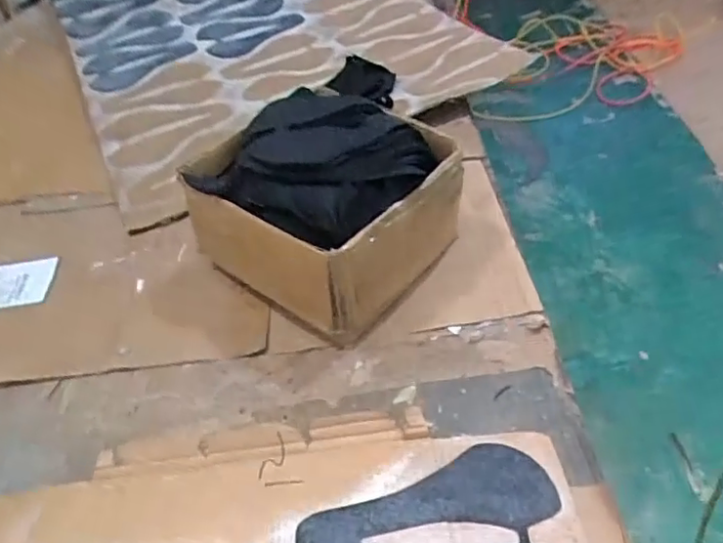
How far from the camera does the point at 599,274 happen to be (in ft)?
6.120

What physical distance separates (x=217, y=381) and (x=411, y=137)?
0.403m

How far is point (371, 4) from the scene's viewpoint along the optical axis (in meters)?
1.585

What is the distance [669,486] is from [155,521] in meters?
1.181

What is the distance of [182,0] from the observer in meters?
1.615

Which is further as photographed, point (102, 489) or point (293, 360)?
point (293, 360)

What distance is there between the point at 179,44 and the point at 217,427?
1.113 meters

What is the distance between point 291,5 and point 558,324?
1106 mm

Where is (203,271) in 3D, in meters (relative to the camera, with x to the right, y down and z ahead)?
(-0.237, -0.001, 0.924)

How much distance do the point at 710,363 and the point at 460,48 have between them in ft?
3.386

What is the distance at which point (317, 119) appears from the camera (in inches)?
32.02

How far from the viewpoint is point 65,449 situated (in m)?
0.694

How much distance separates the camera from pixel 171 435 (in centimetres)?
70.3

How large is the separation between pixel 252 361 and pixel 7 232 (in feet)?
1.957

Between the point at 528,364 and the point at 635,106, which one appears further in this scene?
the point at 635,106

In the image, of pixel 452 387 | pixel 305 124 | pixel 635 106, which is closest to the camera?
pixel 452 387

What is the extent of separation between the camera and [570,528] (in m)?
0.560

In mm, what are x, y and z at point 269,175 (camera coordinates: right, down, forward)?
(-111, -115, 737)

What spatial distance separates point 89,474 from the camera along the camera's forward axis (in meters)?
0.659

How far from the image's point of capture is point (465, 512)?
57.4cm

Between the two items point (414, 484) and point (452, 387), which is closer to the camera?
point (414, 484)

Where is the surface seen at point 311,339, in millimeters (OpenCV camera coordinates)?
(-68, 91, 824)

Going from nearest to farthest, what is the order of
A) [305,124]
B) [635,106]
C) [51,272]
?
[305,124], [51,272], [635,106]
